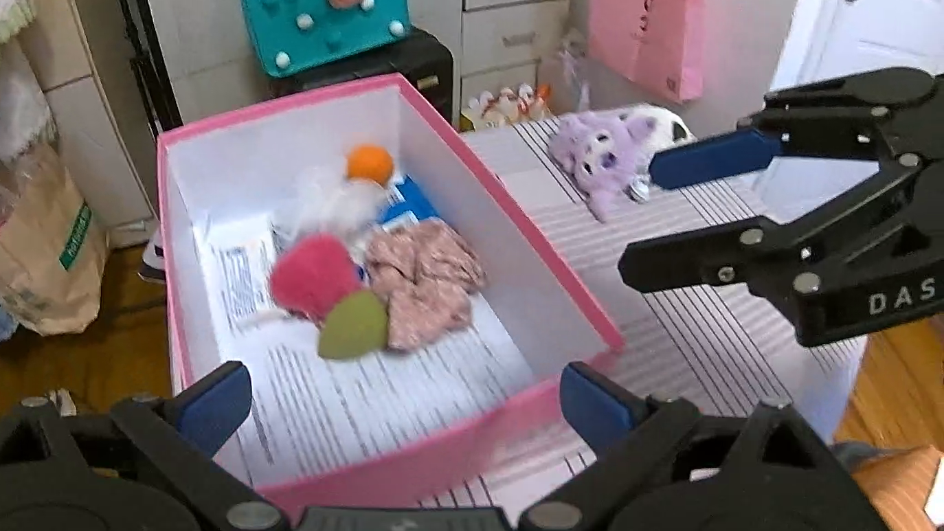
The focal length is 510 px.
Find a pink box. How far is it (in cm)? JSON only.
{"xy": [226, 166], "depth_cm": 39.8}
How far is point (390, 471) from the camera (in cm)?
21.0
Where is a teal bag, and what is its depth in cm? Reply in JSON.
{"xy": [321, 2], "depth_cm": 82.3}
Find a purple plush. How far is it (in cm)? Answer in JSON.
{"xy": [596, 148], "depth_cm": 44.5}
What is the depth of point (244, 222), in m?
0.438
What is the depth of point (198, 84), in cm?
99.5
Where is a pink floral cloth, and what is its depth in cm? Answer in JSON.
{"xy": [421, 268], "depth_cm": 34.7}
